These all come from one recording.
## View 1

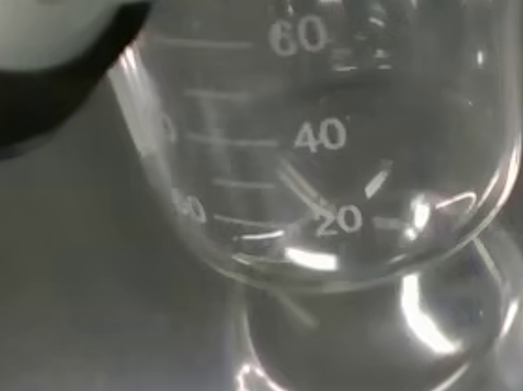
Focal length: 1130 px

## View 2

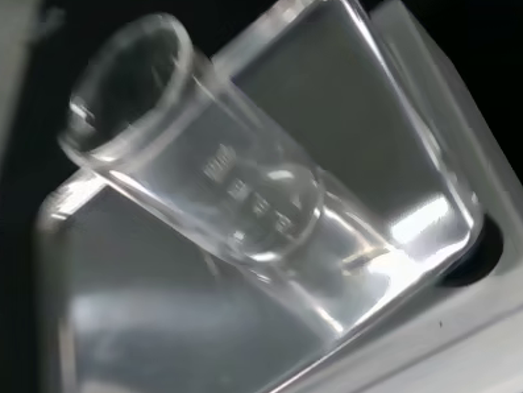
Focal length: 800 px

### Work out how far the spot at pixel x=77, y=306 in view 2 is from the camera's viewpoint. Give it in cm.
35.7 cm

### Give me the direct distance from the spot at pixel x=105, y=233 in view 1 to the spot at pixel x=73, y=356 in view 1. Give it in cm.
2.5 cm

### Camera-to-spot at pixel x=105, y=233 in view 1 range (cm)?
18.3 cm

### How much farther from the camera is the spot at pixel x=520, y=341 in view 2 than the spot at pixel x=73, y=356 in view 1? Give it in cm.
7.3 cm

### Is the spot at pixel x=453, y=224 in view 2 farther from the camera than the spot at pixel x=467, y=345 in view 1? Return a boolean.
true

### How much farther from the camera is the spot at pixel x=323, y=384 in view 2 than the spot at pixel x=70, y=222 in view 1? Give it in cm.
7.9 cm

